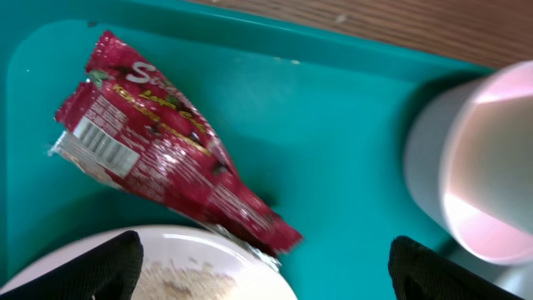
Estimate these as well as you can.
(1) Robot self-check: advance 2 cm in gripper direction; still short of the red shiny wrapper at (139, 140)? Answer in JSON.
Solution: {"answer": true}
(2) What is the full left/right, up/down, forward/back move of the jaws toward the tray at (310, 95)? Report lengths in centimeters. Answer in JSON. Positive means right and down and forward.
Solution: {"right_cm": 2.7, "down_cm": -2.9, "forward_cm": 9.7}
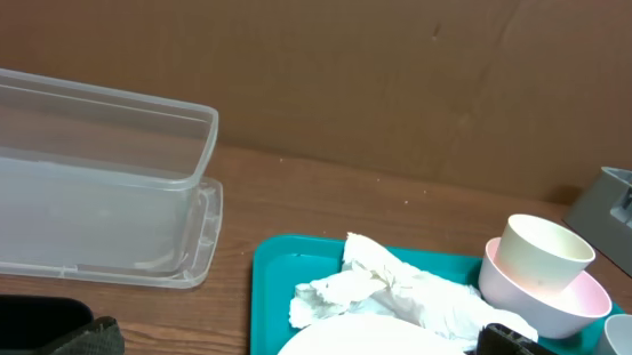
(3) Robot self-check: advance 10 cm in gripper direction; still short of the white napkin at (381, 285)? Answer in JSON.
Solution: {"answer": true}
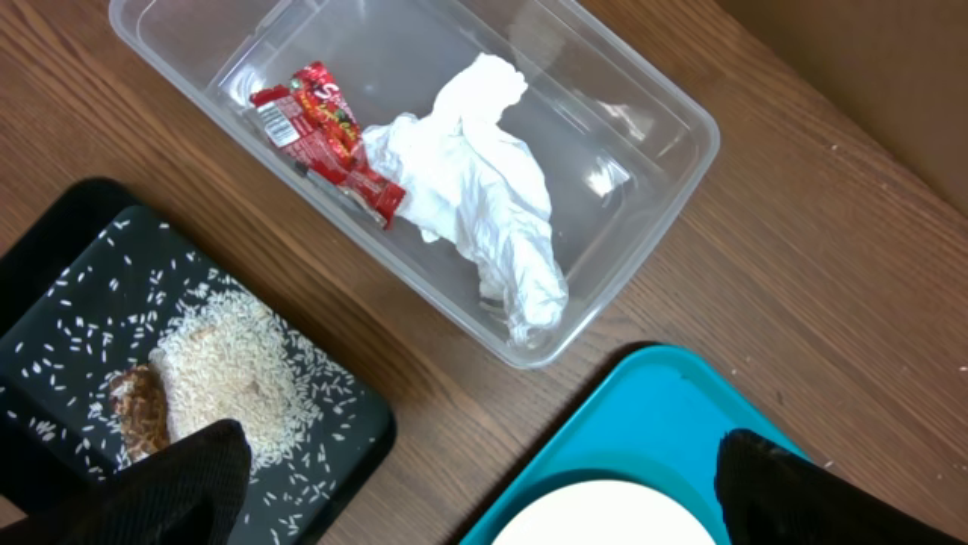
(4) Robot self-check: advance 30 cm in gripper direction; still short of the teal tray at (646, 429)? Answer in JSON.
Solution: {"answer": false}
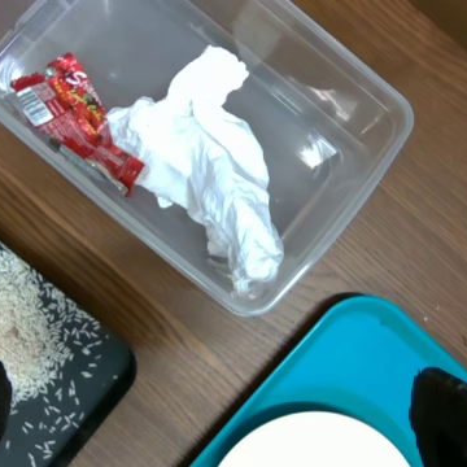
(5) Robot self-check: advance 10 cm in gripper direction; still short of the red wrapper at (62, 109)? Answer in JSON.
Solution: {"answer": true}
